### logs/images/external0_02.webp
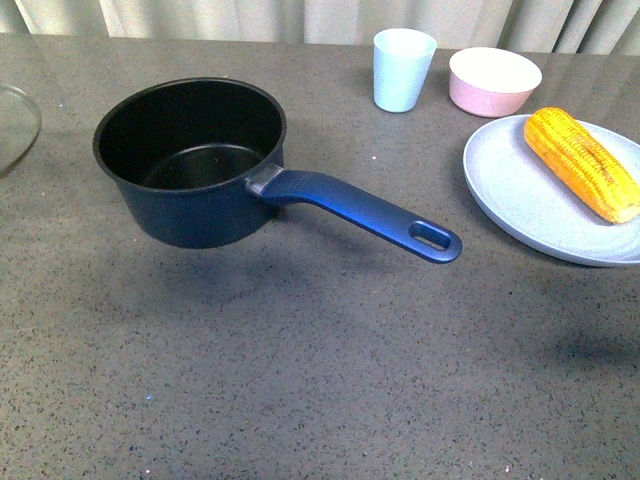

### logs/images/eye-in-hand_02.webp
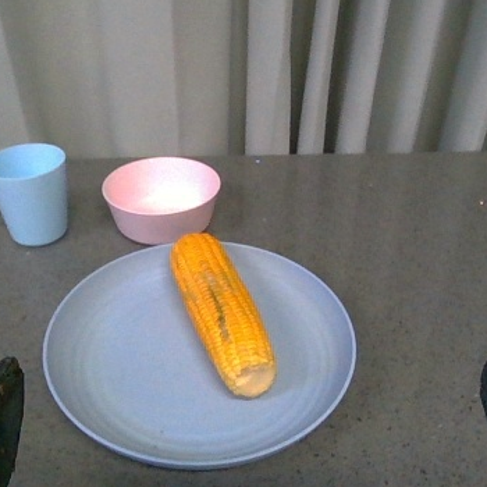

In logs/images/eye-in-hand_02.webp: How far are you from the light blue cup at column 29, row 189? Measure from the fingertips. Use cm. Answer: 44.1
